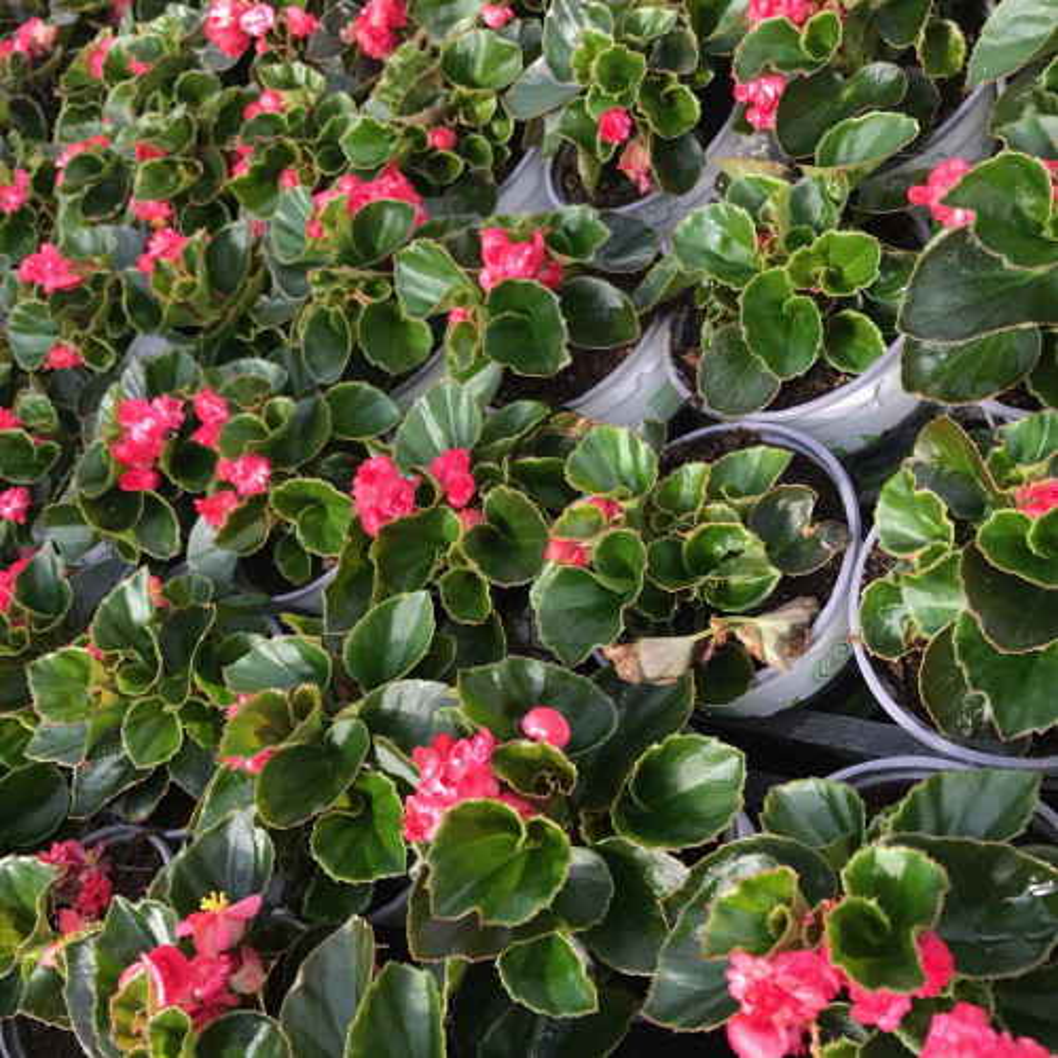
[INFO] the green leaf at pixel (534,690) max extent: 2.6 inches
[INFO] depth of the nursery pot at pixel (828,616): 27.7 inches
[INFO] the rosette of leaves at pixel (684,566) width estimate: 5.4 inches
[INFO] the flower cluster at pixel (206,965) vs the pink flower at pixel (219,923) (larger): the flower cluster
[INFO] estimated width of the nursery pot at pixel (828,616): 4.8 inches
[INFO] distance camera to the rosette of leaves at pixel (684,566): 27.7 inches
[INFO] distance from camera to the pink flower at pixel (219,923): 25.5 inches
